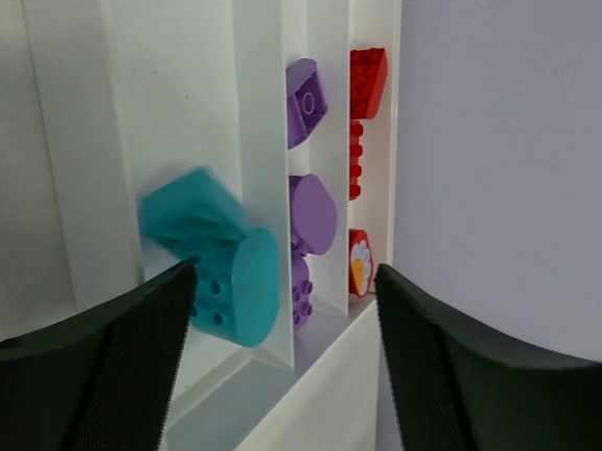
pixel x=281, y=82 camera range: 7.9 inches.
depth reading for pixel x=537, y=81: 15.8 inches.
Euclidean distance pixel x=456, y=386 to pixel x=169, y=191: 5.6 inches.
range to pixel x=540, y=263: 17.3 inches.
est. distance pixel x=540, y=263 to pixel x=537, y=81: 7.5 inches.
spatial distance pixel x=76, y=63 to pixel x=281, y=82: 4.0 inches.
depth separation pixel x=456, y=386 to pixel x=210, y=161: 5.3 inches.
